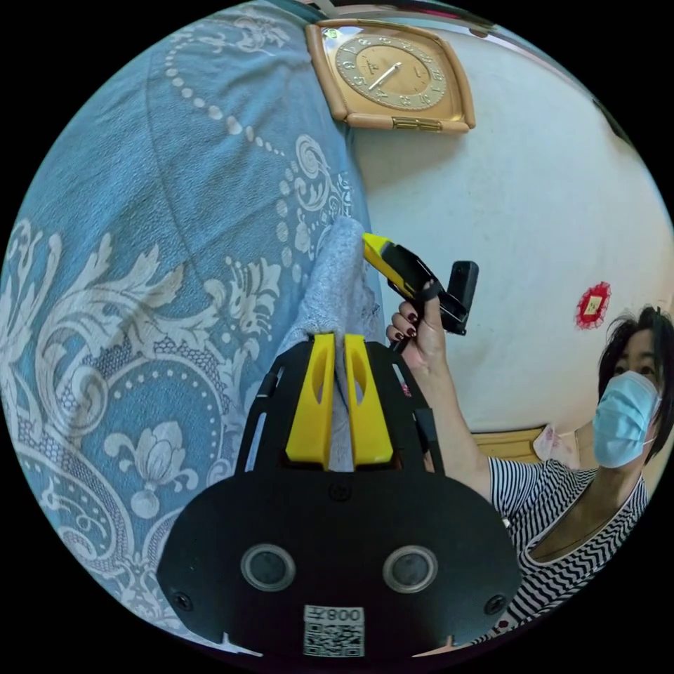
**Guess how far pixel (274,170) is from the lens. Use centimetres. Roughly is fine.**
about 16 centimetres

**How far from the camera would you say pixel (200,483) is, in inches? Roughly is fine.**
about 4 inches

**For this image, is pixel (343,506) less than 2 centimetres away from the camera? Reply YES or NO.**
NO

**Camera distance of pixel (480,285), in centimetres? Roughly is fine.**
about 67 centimetres

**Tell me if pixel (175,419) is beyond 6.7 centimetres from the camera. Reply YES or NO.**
YES

